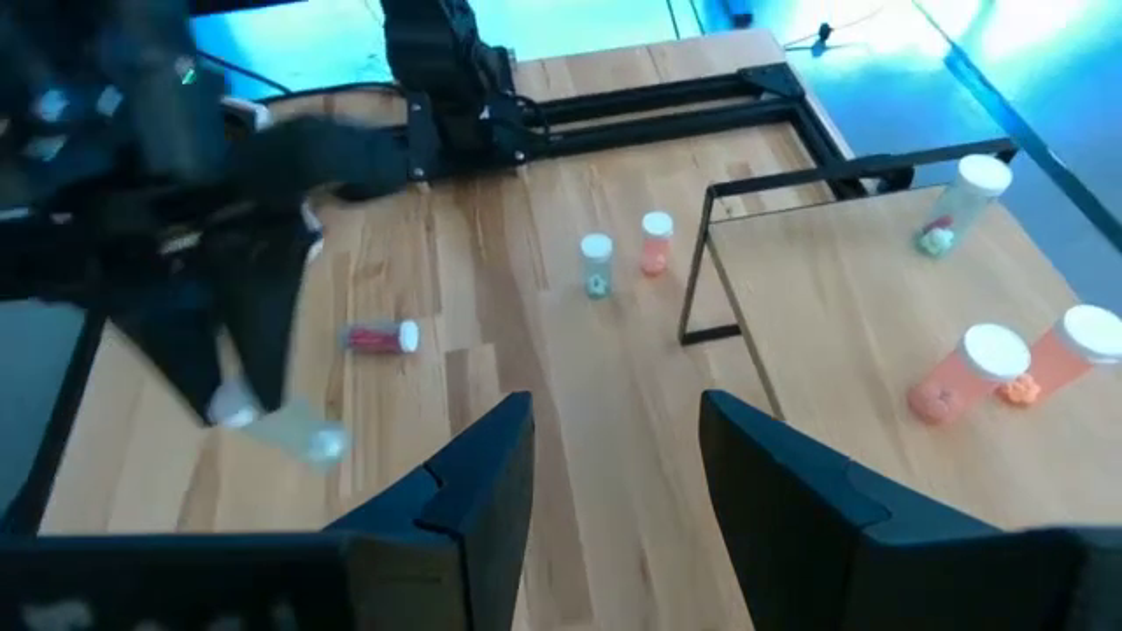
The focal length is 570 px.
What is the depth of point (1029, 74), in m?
1.996
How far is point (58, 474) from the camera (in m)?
0.448
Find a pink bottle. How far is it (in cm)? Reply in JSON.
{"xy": [984, 365], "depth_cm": 24.5}
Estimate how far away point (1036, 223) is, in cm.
163.2
